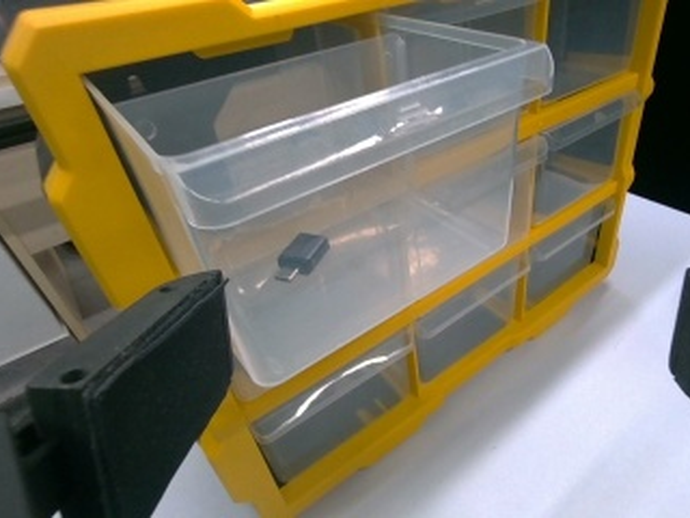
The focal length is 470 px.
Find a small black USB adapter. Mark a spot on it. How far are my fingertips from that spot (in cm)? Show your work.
Where the fingertips would meet: at (442, 290), depth ≈ 11.4 cm
Small black USB adapter: at (294, 264), depth ≈ 12.9 cm
Ahead = object depth - fingertip depth = 12.9 - 11.4 = 1.5 cm
Right of the fingertips ≈ -3.9 cm
Down from the fingertips ≈ -0.6 cm
Total distance = √(ahead² + right² + down²) = √(1.5² + (-3.9)² + (-0.6)²) = 4.2 cm
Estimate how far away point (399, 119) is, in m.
0.116
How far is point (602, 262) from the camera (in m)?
0.470
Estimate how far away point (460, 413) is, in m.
0.376
